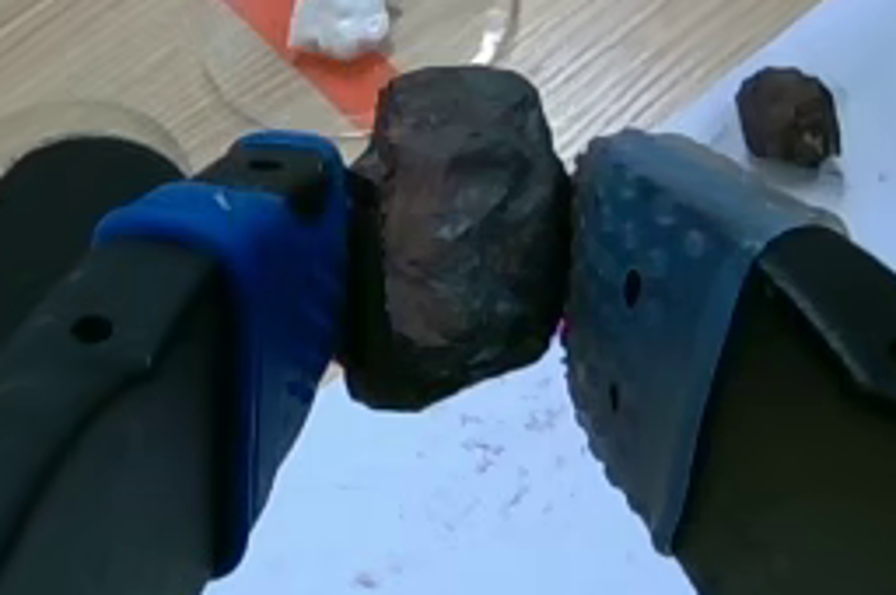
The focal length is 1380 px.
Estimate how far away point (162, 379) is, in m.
0.098
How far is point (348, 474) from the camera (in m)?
0.314
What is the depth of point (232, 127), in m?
0.384
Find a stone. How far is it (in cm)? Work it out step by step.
Position in the image: (456, 278)
Opposite edges: (350, 231), (570, 248)
Span in the image = √((570 - 350)² + (248 - 231)²) = 221 px
True span ≈ 2.0 cm
Distance = focal length · true span / span in the image = 1380 · 2.0 / 221 = 12.5 cm
